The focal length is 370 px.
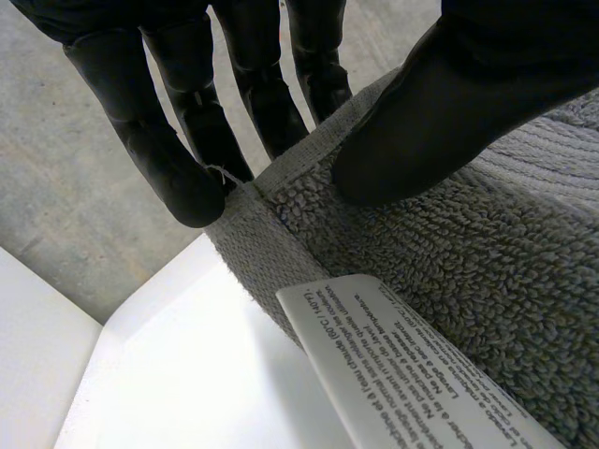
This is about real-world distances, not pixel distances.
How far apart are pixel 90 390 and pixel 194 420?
0.678 ft

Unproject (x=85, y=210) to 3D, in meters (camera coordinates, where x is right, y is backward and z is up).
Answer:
(-0.285, -0.485, 0.023)

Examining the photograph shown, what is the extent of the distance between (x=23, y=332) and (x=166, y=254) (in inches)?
7.52

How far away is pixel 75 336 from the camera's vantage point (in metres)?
0.443

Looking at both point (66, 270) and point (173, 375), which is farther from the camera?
point (66, 270)

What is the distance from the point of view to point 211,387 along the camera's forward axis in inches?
8.74

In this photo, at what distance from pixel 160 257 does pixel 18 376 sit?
223 mm

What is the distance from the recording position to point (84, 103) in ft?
1.493

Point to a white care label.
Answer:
(402, 366)

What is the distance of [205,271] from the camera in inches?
15.43

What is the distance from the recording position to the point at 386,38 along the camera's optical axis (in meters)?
0.549

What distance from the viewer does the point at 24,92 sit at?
0.434m

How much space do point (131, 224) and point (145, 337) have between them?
8.01 inches

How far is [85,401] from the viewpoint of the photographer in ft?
1.109

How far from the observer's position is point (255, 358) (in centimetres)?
21.6

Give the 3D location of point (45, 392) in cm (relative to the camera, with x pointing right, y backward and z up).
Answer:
(-24.1, -34.4, -15.6)

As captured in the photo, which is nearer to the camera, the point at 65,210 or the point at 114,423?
the point at 114,423

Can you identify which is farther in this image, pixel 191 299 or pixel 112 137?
pixel 112 137
